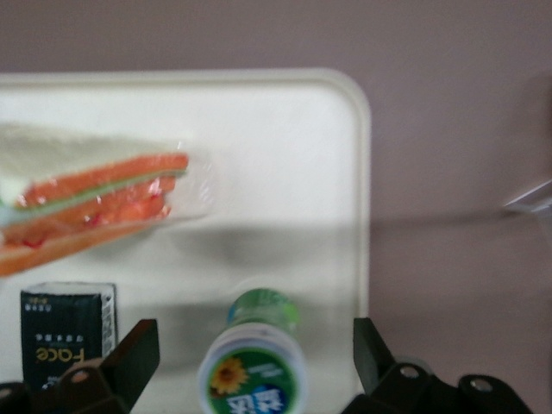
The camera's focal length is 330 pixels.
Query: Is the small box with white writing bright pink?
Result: No, the box is black.
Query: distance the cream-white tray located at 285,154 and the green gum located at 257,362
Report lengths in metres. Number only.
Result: 0.137
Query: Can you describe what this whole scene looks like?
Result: A pale tray with rounded corners sits on a plain mauve-grey surface, holding a wrapped sandwich-like item, a small black box and a green and white container with a flower on its lid. Two black gripper fingers reach in from the bottom edge. Part of something clear and shiny shows at the right edge.
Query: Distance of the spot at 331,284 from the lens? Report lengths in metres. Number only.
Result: 0.244
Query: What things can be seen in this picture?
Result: A pale tray, a wrapped sandwich-like item, a black box, a green and white container, black gripper fingers and part of something clear at the right edge.
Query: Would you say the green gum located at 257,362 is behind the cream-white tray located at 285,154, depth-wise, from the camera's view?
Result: No.
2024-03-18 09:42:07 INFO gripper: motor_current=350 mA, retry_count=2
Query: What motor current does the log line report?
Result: 350 mA
